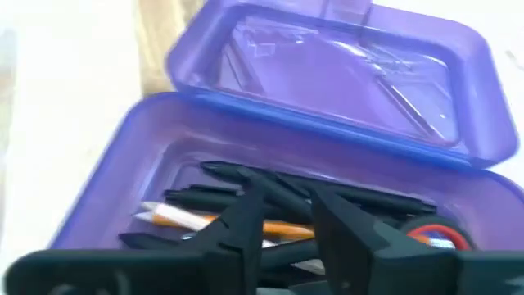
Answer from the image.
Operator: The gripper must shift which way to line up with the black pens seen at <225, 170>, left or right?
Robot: Left.
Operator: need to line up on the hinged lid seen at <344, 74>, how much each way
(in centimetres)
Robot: Right: 6 cm, then up: 4 cm.
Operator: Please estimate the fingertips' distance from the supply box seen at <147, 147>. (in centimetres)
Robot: 12 cm.
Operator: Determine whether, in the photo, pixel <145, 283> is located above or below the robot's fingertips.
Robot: Below.
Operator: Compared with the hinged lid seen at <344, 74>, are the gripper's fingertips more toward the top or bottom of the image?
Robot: Bottom.
